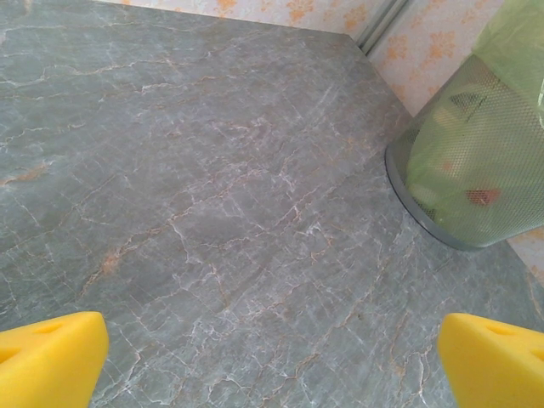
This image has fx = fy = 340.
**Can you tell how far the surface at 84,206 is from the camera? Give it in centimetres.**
That's 27.7 cm.

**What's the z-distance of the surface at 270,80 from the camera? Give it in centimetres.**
Somewhere near 48.5 cm.

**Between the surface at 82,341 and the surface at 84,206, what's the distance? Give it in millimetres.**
About 223 mm.

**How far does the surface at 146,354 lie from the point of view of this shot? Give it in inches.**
It's roughly 9.5 in from the lens.

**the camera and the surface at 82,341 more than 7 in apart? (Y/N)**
N

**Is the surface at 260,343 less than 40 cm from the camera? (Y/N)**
Y

